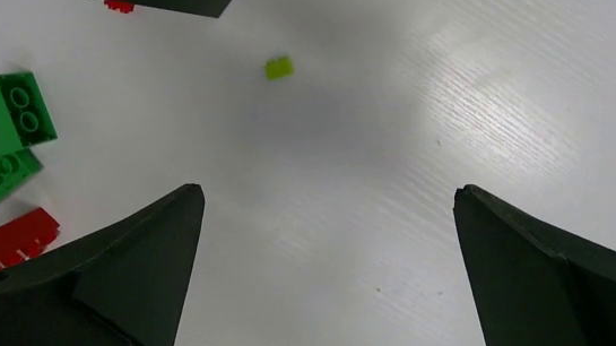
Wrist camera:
Would moving the tiny yellow-green lego at (278,68) rightward in the camera view bring it horizontally closer to the red lego at (19,240)?
=> no
Suppose the red lego at (19,240) and the tiny yellow-green lego at (278,68) trade spots. Would the red lego at (19,240) then be the one farther right in the image?
=> yes
